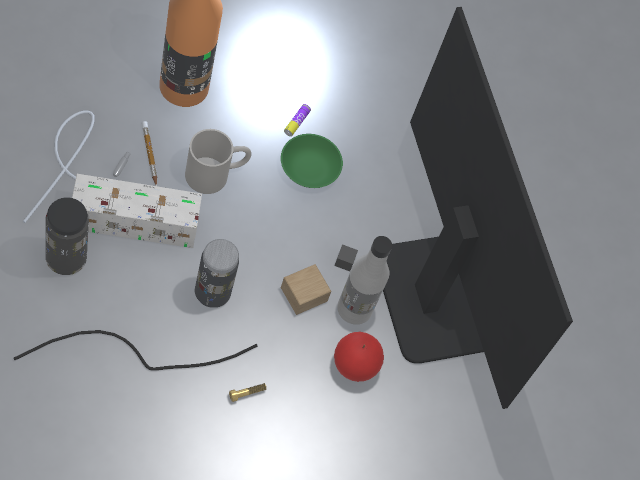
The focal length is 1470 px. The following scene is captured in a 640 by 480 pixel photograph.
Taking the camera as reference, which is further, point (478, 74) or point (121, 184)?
point (121, 184)

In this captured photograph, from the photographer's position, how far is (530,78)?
2.73 meters

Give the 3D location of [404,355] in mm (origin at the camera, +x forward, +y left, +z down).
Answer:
(2414, -139, 190)

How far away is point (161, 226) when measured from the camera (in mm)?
2393

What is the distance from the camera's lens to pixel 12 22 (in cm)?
260.0

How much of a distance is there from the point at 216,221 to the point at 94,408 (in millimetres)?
392

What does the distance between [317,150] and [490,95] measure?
0.53 meters

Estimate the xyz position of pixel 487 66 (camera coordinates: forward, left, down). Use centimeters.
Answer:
(272.6, -31.1, -32.2)

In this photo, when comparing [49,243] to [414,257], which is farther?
[414,257]

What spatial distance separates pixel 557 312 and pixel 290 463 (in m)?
0.55

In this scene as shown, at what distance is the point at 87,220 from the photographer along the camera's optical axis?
229.2 cm

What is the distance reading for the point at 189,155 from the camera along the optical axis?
2.44 metres

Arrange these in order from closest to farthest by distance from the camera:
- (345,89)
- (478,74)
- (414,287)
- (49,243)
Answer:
(478,74) → (49,243) → (414,287) → (345,89)

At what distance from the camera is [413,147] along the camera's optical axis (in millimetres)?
2616

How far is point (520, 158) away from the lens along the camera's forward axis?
104.04 inches

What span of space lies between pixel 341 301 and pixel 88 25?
0.69 meters

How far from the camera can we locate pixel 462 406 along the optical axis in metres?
2.40
